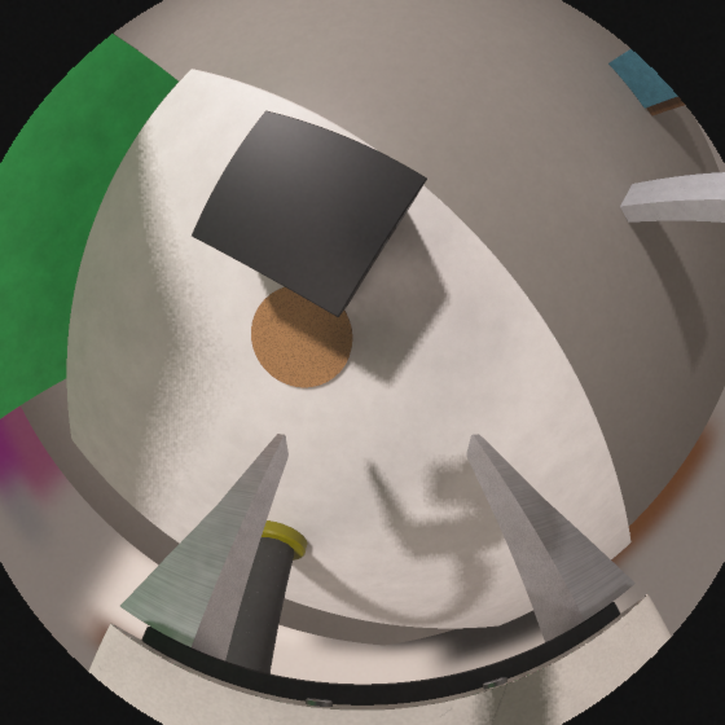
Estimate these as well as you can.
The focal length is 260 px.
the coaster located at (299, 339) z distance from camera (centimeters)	21
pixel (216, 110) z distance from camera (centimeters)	13
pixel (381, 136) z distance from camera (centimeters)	64
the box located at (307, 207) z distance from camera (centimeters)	11
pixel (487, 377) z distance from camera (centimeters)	22
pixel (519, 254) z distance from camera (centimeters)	76
